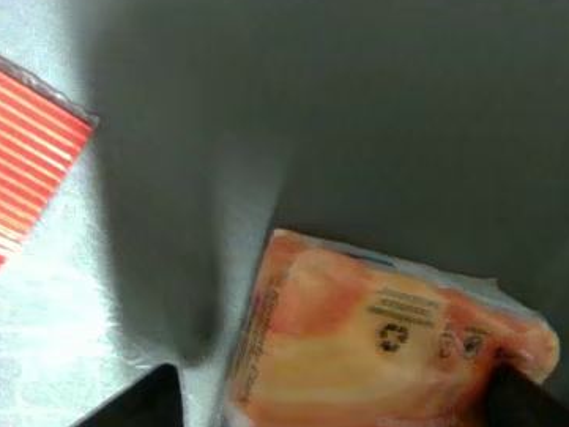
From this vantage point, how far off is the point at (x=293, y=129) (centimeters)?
~8.8 cm
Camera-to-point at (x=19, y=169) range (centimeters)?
~8.6 cm
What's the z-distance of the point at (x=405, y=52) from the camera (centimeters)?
~8.4 cm
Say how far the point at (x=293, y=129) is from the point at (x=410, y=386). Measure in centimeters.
~4.6 cm
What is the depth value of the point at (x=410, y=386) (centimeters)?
~8.0 cm
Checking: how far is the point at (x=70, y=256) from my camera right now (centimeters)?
~9.3 cm
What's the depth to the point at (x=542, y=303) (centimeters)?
~10.0 cm
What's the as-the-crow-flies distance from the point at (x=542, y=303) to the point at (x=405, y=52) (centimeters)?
~5.8 cm
